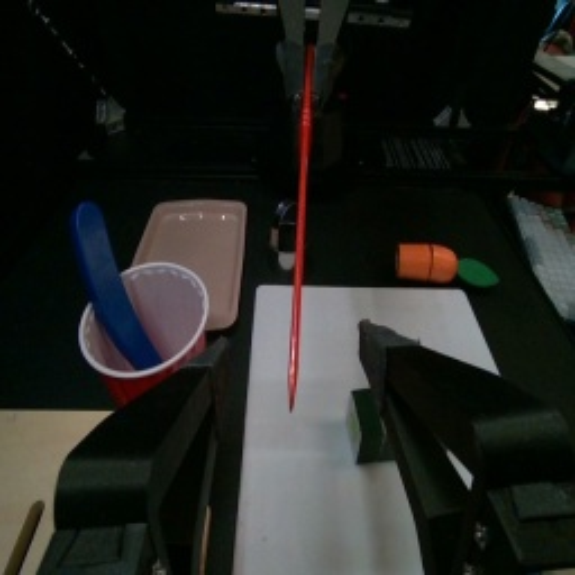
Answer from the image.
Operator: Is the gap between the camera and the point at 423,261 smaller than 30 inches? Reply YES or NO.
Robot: YES
